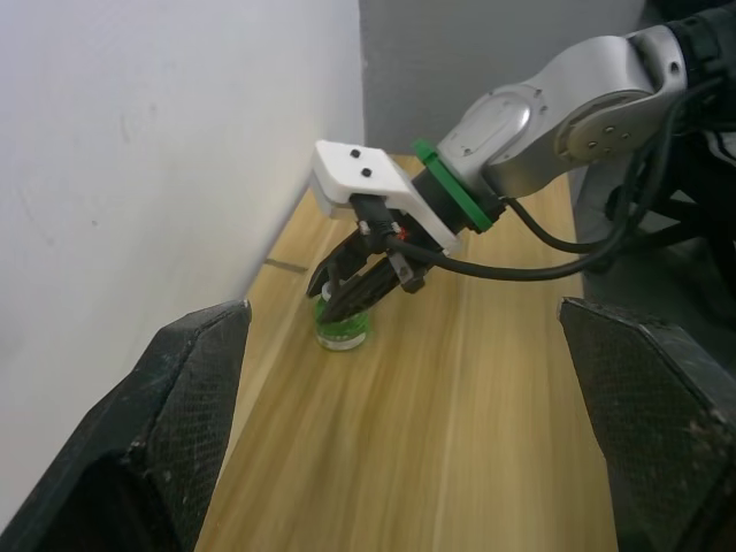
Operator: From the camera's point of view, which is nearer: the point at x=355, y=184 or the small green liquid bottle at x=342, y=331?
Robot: The point at x=355, y=184
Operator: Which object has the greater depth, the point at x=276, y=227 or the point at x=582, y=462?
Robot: The point at x=276, y=227
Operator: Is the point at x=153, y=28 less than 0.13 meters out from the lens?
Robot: No
